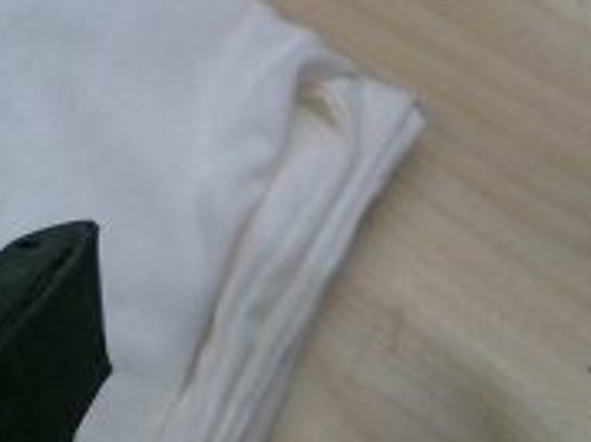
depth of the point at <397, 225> 152 millimeters
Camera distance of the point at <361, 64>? 167 millimeters
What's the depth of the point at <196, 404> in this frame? 135 millimeters
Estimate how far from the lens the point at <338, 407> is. 137 millimeters
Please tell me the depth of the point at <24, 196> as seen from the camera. 135 millimeters
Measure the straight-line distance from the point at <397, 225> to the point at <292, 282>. 28 millimeters
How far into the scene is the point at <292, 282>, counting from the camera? 137 millimeters
